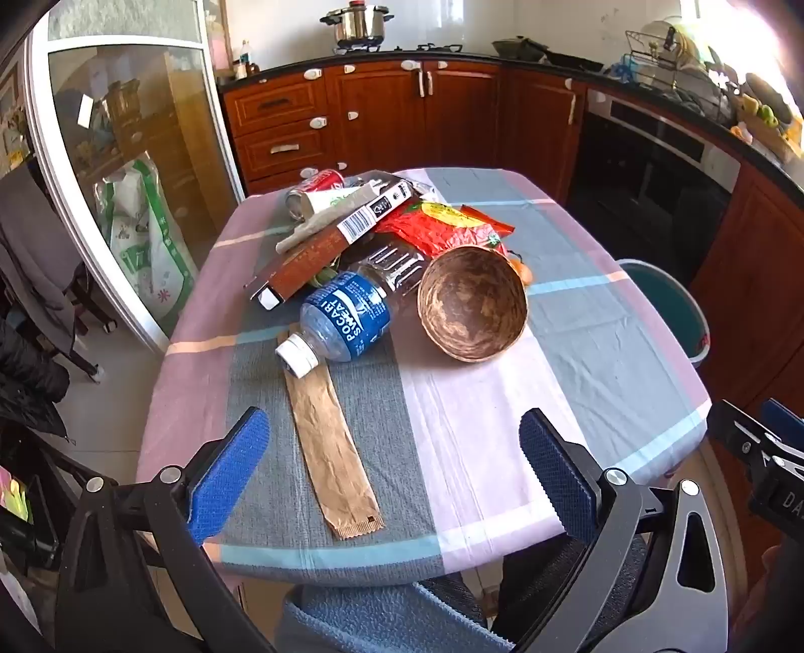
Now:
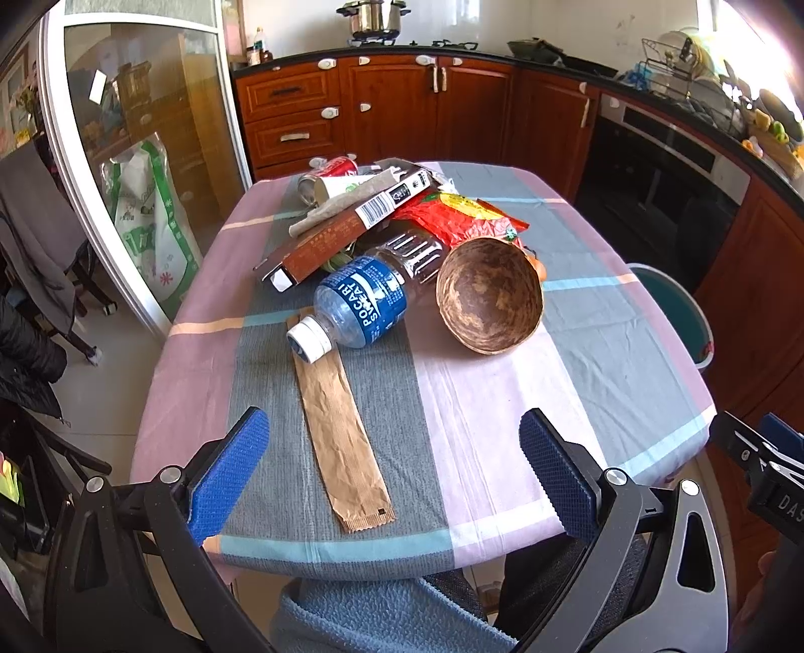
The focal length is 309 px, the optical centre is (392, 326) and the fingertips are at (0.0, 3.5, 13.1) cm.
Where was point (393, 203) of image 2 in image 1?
[374, 216]
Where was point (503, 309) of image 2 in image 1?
[488, 316]
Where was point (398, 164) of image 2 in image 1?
[379, 176]
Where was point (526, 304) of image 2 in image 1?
[511, 309]
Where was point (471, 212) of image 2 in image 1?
[452, 220]
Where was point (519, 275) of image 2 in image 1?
[503, 281]
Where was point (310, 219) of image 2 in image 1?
[296, 236]
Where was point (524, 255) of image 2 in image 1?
[507, 261]
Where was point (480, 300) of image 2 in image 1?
[465, 308]
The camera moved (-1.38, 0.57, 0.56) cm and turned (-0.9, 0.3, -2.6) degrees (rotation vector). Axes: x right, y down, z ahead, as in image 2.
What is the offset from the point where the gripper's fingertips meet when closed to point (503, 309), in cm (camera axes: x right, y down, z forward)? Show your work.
In image 1: (488, 316)
Lens distortion: too large to triangulate
Depth ~ 27.5 cm
Right of the camera ~ 10.3 cm
Down from the camera ~ -1.6 cm
Offset = (right, down, depth) - fingertips = (10.3, -1.6, 27.5) - (0.0, 3.5, 13.1) = (10.3, -5.1, 14.4) cm
Between the fingers? no
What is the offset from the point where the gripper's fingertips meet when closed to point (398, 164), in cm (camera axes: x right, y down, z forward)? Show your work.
In image 1: (379, 176)
Lens distortion: too large to triangulate
Depth ~ 29.8 cm
Right of the camera ~ 0.6 cm
Down from the camera ~ -17.4 cm
Offset = (right, down, depth) - fingertips = (0.6, -17.4, 29.8) - (0.0, 3.5, 13.1) = (0.6, -20.9, 16.7) cm
Between the fingers? no
